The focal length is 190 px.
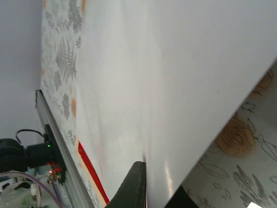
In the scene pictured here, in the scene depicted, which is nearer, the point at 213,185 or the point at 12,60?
the point at 213,185

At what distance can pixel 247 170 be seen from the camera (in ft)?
0.378

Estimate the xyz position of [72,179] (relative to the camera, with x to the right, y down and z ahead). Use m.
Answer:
(-0.149, 0.171, 0.422)

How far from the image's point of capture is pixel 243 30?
0.111 m

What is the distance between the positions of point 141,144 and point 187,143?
2.63 inches

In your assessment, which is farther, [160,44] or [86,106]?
[86,106]

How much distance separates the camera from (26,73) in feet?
2.243

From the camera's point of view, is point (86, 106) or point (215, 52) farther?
point (86, 106)

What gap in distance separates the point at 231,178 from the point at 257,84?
0.065m

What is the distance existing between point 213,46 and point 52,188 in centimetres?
62.6

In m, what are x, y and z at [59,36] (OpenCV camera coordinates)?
(-0.185, -0.157, 0.437)

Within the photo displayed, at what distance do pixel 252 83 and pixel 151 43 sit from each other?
3.98 inches

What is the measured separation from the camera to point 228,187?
0.126 m

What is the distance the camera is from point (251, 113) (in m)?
0.111

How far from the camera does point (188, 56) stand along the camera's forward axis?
146mm

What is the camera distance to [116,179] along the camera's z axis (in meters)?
0.251

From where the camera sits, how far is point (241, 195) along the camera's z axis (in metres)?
0.120
